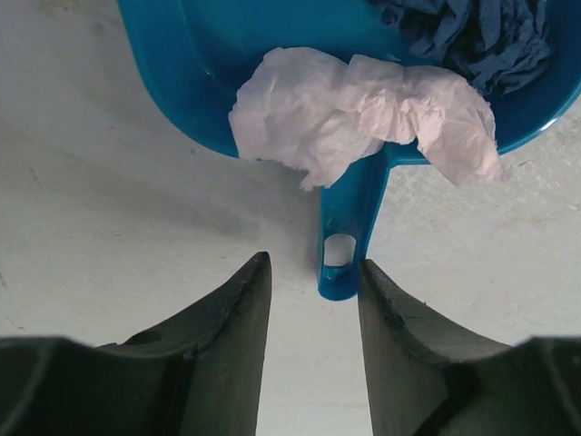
What's the distance from my viewpoint to the surface at x=81, y=27 in m? Leave out the unit.
Answer: 0.117
the surface at x=325, y=234 vs the surface at x=162, y=46, which is further away
Answer: surface at x=325, y=234
Along the viewing direction, how far away is the surface at x=72, y=18 in m? Leave out the unit.
Answer: 0.116
How far back from the lens is the surface at x=334, y=399 in m? Leave out the unit.
Answer: 0.229
Report the depth value at the surface at x=309, y=62. Use m. Leave out the unit.
Answer: 0.107
